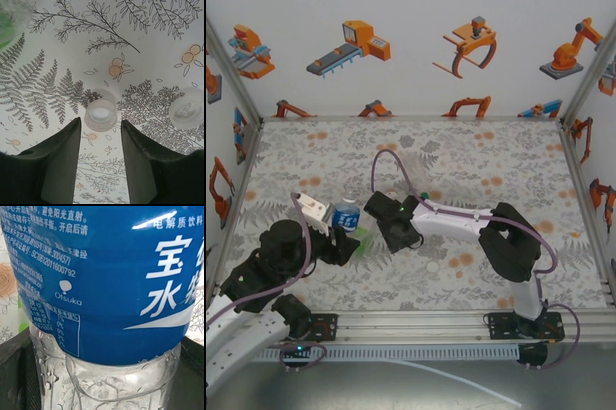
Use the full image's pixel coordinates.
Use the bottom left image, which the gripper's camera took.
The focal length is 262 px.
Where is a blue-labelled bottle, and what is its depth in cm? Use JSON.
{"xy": [110, 283], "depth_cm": 6.0}
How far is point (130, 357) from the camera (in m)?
0.073
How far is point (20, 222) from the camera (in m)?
0.067
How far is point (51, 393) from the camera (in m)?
0.102
